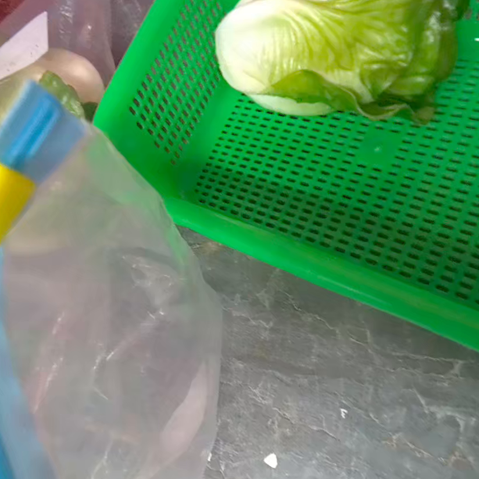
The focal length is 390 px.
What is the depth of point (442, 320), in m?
0.177
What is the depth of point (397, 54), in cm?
23.2
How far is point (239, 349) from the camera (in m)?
0.312
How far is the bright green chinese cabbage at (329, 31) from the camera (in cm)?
27.0
